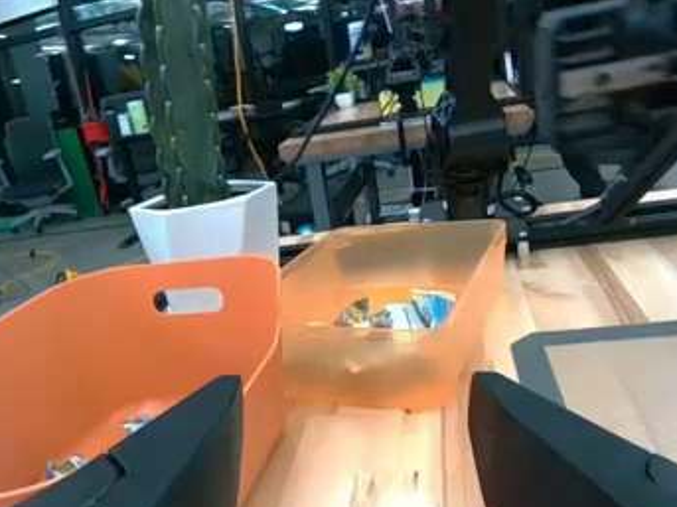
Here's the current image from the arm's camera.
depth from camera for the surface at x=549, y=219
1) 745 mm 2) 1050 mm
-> 1
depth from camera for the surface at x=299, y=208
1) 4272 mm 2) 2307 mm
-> 2
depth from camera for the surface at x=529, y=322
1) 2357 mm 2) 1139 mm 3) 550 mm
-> 3
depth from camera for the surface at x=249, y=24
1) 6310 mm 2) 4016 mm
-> 2
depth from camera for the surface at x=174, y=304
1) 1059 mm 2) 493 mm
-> 2
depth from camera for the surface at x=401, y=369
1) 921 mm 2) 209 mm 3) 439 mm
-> 3
